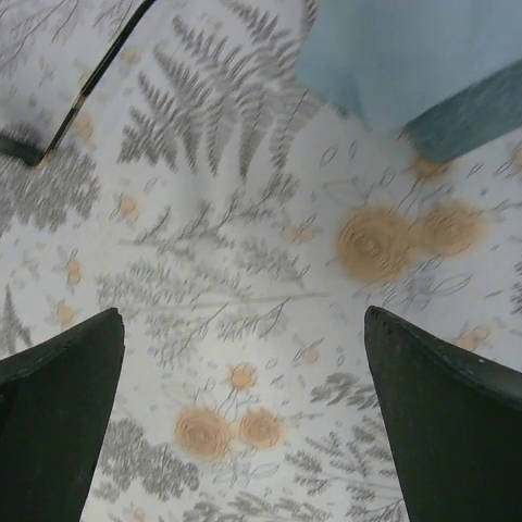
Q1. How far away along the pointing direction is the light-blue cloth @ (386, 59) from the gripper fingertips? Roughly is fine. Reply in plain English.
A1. The remaining forward travel before the fingers are even with the light-blue cloth @ (386, 59) is 12 cm.

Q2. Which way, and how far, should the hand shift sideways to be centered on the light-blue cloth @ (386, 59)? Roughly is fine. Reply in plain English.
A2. For the fingers to line up with the light-blue cloth @ (386, 59), the hand should shift 7 cm right.

